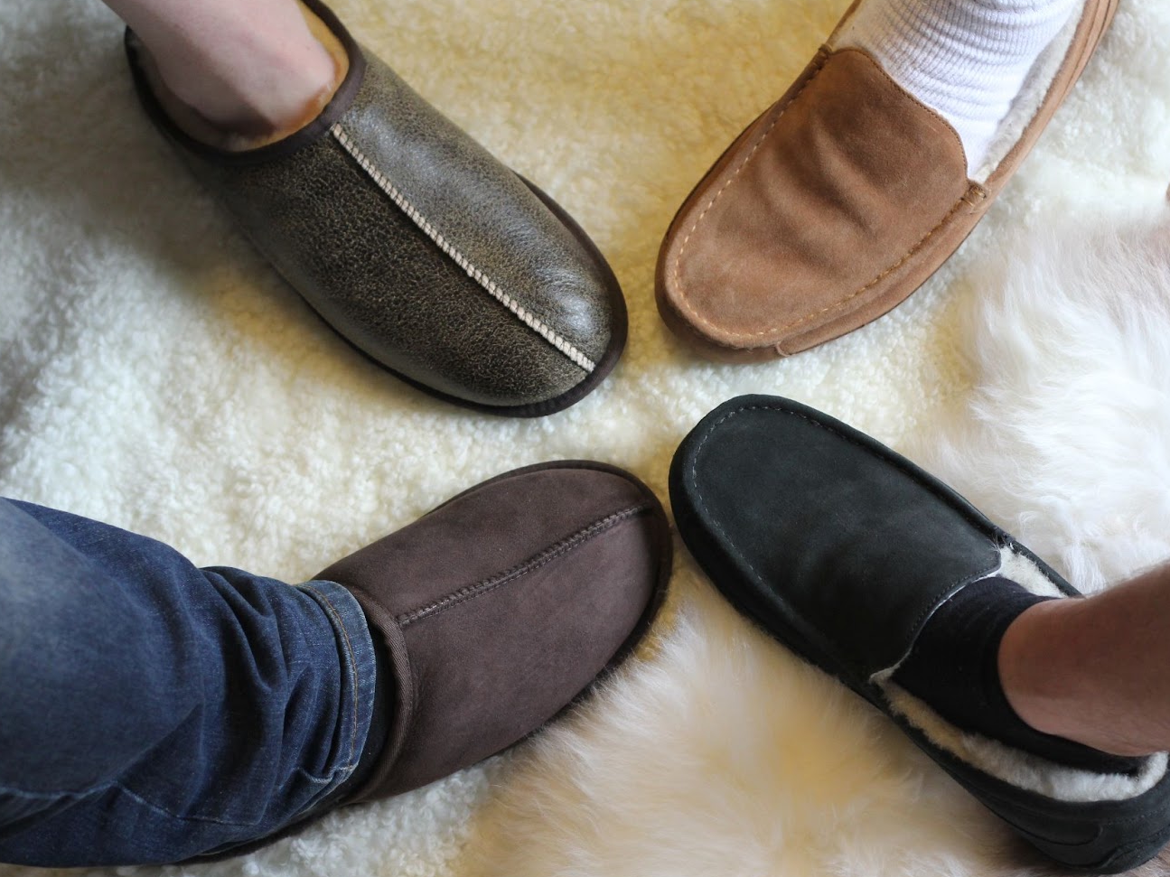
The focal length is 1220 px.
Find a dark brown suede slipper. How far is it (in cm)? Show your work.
Position in the image: (504, 611)
Edge pixels: (351, 797), (640, 481)
Size in the image = √((640 - 351)² + (797 - 481)²) = 428 px
True size ≈ 19.0 cm
Distance from the camera = focal length × true size / size in the image = 1220 × 19.0 / 428 = 54.2 cm
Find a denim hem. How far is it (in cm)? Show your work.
Position in the image: (353, 679)
Edge pixels: (341, 587), (345, 780)
Size in the image = √((345 - 341)² + (780 - 587)²) = 193 px
True size ≈ 7.8 cm
Distance from the camera = focal length × true size / size in the image = 1220 × 7.8 / 193 = 49.3 cm
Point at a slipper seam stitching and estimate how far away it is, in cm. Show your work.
Position in the image: (459, 256)
Edge pixels: (329, 131), (592, 371)
Size in the image = √((592 - 329)² + (371 - 131)²) = 356 px
True size ≈ 15.7 cm
Distance from the camera = focal length × true size / size in the image = 1220 × 15.7 / 356 = 53.8 cm
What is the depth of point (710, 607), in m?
0.569
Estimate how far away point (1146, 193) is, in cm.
61.5
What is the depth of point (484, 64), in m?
0.623
